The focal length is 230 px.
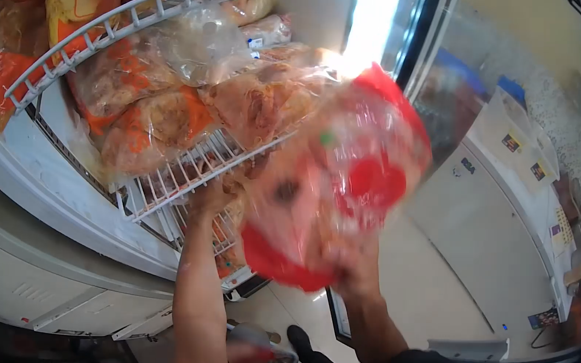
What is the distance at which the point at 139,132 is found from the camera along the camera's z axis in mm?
275

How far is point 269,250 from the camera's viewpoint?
176 mm

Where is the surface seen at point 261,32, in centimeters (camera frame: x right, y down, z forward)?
(-5.7, -30.6, 39.2)

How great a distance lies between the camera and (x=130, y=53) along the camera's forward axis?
22.2 cm

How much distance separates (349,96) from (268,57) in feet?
0.747

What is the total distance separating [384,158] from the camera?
0.196 m

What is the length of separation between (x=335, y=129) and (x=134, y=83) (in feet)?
0.925

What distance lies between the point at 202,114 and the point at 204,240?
0.669 feet

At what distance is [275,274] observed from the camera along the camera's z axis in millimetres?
177

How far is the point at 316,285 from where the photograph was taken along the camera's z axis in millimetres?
204

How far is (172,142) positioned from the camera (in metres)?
0.304

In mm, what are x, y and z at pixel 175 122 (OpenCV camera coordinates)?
(-172, -89, 302)

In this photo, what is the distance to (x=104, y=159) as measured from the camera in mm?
259

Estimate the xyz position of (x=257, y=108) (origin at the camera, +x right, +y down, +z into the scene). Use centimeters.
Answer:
(-4.3, -9.8, 28.9)

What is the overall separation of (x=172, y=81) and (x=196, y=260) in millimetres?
276

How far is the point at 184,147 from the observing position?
30.9 centimetres

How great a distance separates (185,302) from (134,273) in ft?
0.638
